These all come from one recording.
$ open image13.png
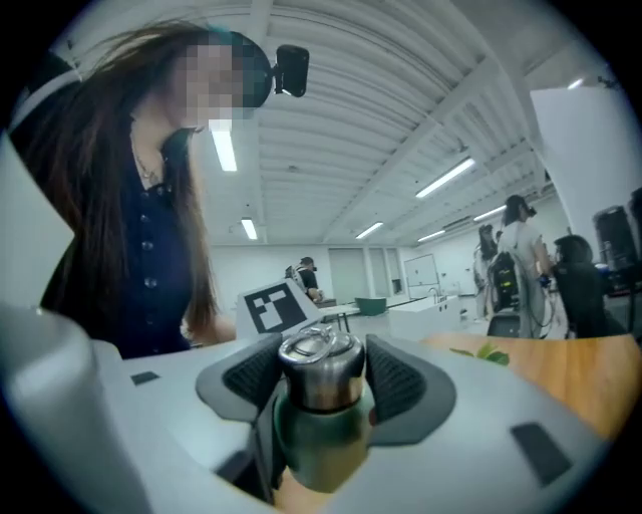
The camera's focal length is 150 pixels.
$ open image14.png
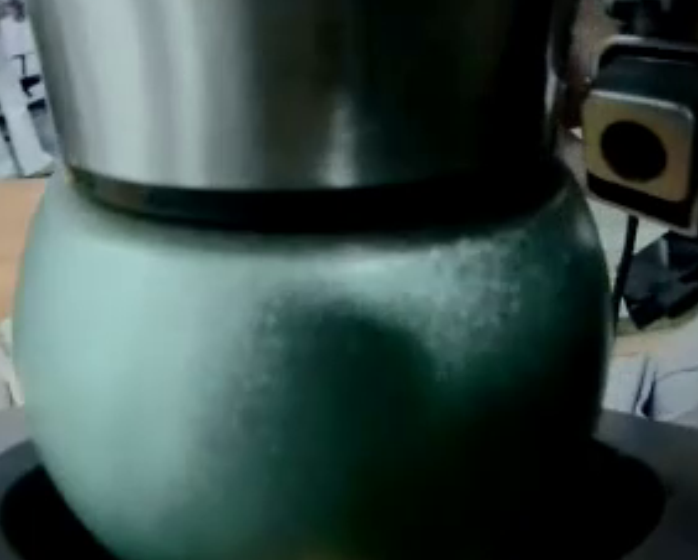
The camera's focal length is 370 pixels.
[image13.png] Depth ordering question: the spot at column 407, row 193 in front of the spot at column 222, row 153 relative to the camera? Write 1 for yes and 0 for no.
0
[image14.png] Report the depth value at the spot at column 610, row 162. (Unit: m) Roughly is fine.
About 0.1 m.
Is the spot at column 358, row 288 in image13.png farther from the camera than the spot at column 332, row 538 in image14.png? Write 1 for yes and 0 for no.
1
